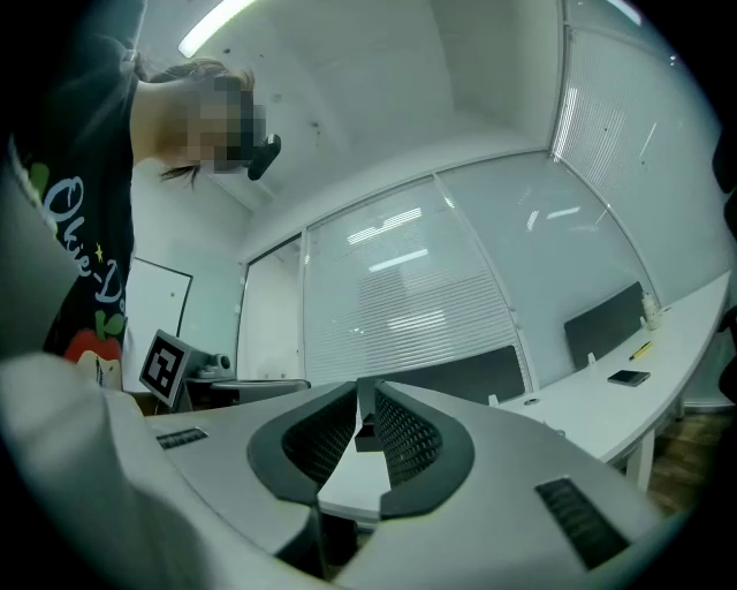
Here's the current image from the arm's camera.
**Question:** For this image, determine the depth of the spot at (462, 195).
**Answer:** The camera is 1.06 m from the spot at (462, 195).

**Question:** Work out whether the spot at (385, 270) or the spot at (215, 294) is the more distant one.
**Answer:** That's the spot at (215, 294).

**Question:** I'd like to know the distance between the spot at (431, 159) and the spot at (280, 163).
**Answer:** The distance is about 2.02 m.

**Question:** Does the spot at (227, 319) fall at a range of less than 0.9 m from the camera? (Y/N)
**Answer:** N.

